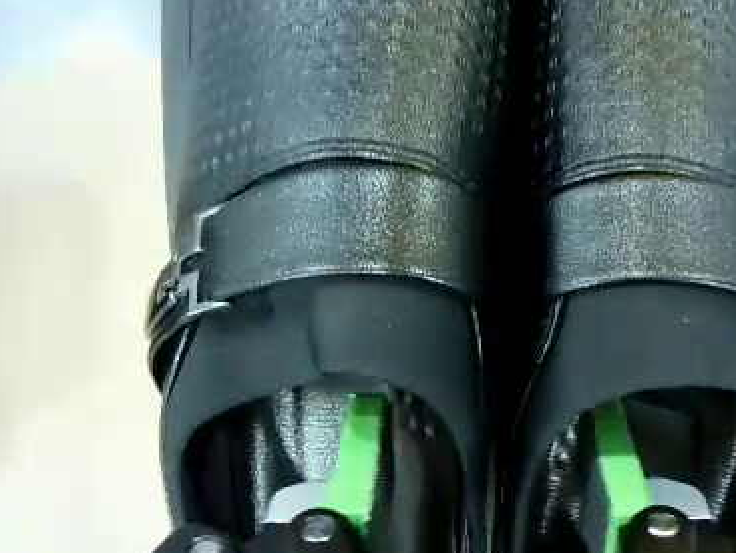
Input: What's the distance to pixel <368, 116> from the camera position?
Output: It's about 12.2 centimetres away.
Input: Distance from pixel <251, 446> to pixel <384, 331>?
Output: My estimate is 4.0 centimetres.
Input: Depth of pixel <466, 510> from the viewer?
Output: I'd estimate 12.1 centimetres.
